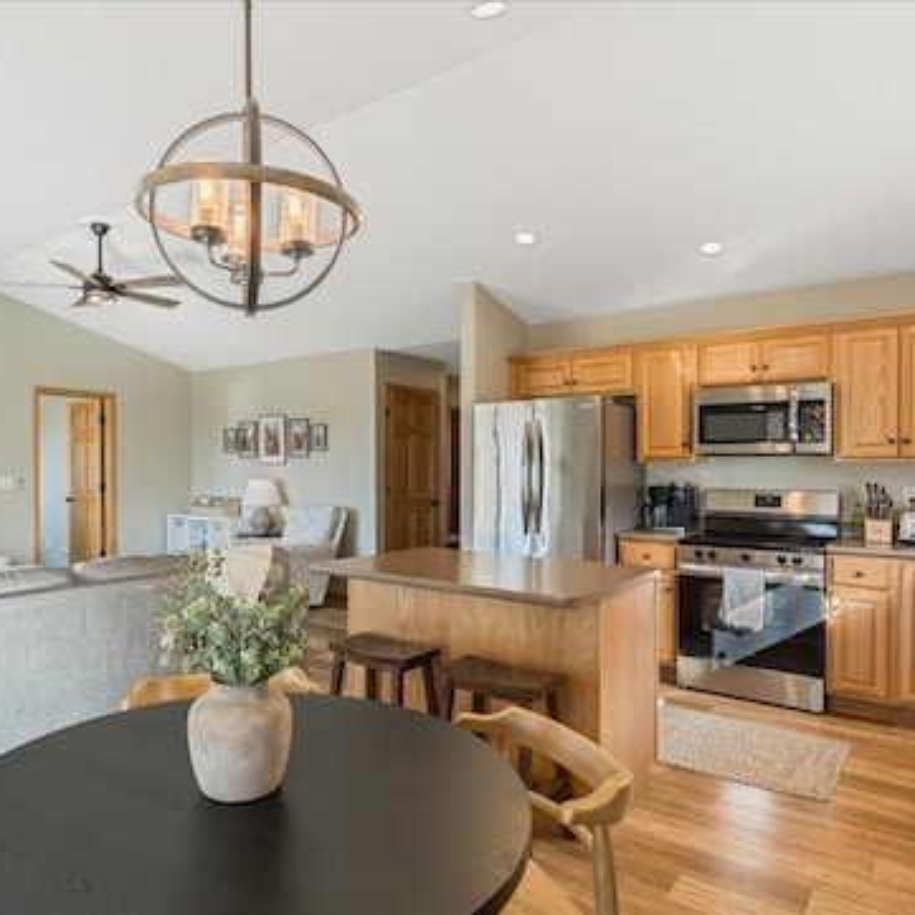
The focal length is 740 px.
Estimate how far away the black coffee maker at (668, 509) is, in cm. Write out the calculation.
Opposite edges: (642, 508), (696, 507)
Actual size ~ 35.9 cm
Apparent size = sqrt((696 - 642)**2 + (508 - 507)**2) = 54 px
Depth = focal length * actual size / apparent size = 740 * 35.9 / 54 = 492.0 cm
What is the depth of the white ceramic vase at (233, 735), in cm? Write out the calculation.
Opposite edges: (239, 686), (239, 803)
Actual size ~ 20.7 cm
Apparent size = 803 - 686 = 117 px
Depth = focal length * actual size / apparent size = 740 * 20.7 / 117 = 130.9 cm
